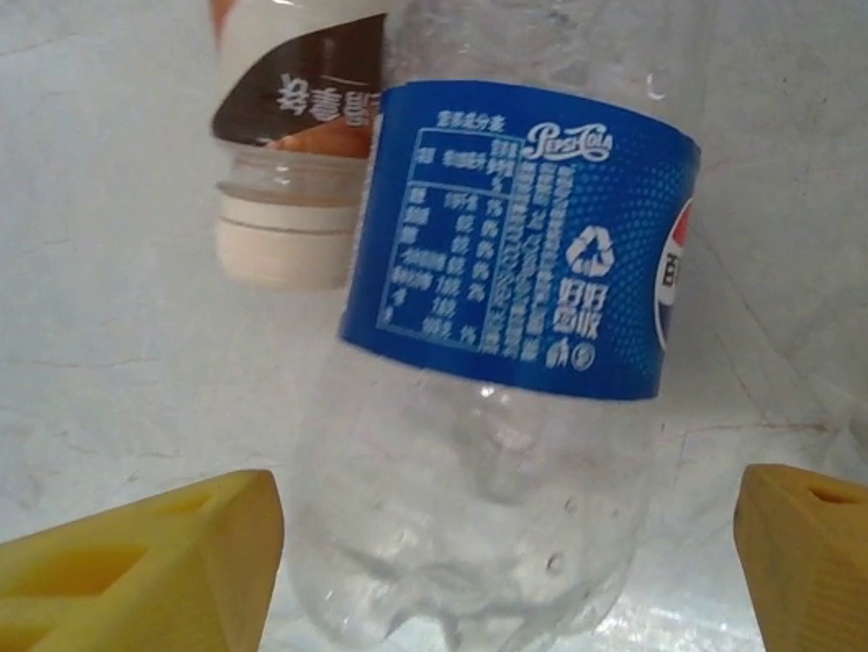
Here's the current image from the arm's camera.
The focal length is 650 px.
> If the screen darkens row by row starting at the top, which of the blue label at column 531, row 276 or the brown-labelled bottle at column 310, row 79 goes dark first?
the brown-labelled bottle
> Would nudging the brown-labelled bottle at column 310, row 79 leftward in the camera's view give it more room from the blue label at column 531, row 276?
yes
